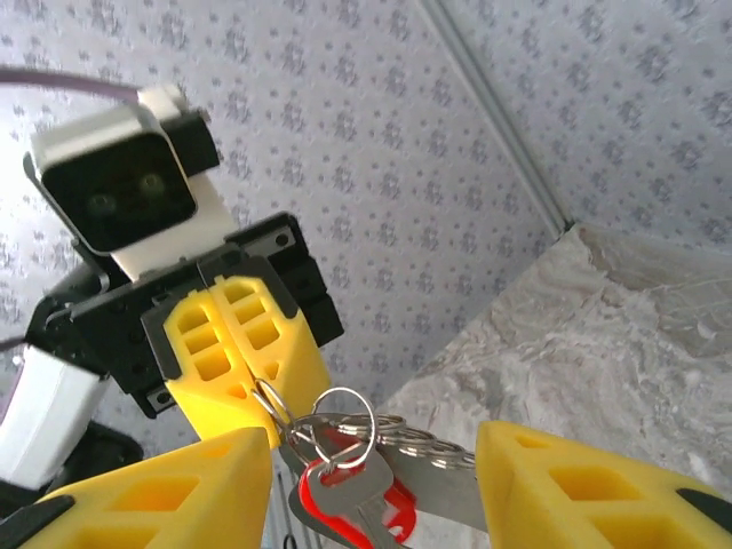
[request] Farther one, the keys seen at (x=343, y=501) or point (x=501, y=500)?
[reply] I think the keys seen at (x=343, y=501).
